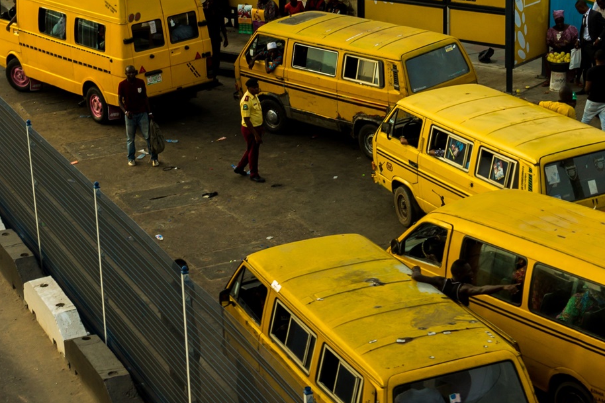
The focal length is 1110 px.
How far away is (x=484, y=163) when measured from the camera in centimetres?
1315

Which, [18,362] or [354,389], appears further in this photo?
[18,362]

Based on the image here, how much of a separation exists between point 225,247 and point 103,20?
592 centimetres

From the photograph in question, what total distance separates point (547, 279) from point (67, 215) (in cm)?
496

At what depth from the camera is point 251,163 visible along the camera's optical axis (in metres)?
16.9

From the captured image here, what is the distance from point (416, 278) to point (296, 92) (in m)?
8.99

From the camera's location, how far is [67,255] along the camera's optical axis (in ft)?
39.1

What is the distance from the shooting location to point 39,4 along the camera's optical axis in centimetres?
2022

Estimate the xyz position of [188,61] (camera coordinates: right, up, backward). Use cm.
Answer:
(-199, 246, -1939)

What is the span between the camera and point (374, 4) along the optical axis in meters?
21.1

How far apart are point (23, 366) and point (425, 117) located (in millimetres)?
5936

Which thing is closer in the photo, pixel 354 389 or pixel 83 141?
pixel 354 389

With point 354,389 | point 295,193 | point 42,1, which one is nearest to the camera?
point 354,389

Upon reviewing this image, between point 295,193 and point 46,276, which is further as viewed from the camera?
point 295,193

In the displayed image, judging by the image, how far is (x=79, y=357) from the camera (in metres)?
10.8

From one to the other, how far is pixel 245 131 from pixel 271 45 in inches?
91.3

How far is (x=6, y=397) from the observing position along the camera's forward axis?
1082 centimetres

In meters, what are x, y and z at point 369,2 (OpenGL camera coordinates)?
(1.28, 3.81, -21.14)

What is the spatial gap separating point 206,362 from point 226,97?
43.8 ft

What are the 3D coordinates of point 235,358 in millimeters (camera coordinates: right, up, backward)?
(-483, -1130, -8045)

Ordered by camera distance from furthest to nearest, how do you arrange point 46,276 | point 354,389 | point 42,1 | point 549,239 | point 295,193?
point 42,1
point 295,193
point 46,276
point 549,239
point 354,389

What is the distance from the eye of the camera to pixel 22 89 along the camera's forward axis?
21937 mm

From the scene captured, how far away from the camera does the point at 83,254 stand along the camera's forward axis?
11333 mm
